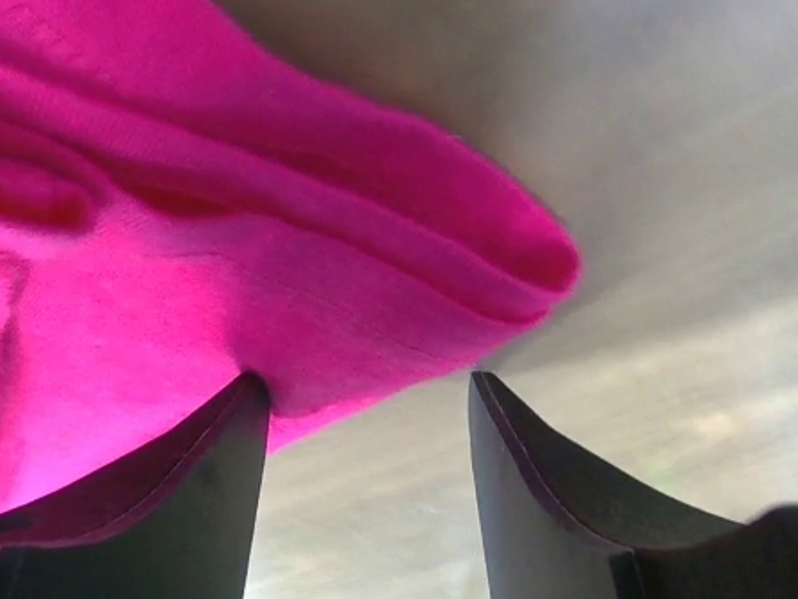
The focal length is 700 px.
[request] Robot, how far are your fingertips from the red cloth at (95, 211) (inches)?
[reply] Around 2.7 inches to the red cloth.
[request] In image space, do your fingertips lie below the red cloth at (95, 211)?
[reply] Yes.
